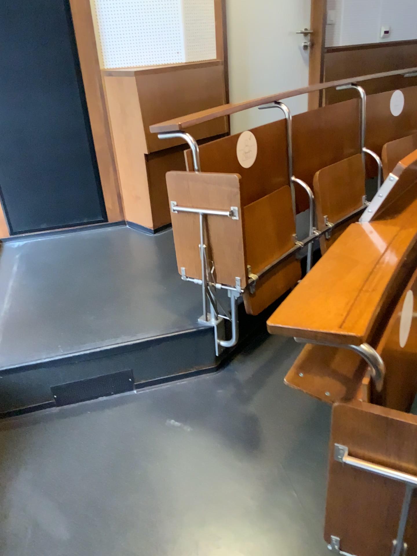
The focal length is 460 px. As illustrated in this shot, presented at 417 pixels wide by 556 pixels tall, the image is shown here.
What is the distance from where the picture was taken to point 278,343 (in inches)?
84.1

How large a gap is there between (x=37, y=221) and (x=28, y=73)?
82 cm

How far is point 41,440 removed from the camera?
5.39 ft

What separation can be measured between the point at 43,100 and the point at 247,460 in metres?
2.09

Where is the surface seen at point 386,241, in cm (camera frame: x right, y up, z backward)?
(45, 8, -115)

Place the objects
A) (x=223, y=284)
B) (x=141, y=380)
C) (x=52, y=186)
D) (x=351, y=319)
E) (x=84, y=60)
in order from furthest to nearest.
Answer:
(x=52, y=186), (x=84, y=60), (x=141, y=380), (x=223, y=284), (x=351, y=319)

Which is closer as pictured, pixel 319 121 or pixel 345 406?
pixel 345 406

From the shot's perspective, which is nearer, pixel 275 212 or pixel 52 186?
pixel 275 212

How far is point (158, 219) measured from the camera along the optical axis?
276 cm

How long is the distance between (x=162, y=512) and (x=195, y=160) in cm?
121

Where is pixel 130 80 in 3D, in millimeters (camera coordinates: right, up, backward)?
(-411, 1019, -2449)

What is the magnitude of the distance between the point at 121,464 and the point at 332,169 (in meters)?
1.67

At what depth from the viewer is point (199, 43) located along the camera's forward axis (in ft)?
8.73

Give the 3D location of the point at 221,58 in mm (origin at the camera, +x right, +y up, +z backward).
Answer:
(84, 1286, -2775)

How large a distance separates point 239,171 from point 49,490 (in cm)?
132

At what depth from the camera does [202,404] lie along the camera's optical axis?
1771 mm

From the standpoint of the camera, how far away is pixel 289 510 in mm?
1344

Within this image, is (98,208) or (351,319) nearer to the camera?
(351,319)

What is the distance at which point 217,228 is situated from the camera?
1596mm

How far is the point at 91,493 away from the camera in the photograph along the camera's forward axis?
1.44m

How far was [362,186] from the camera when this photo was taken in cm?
245

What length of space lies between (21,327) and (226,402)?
0.89m

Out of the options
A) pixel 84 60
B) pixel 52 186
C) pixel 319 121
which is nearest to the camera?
pixel 319 121
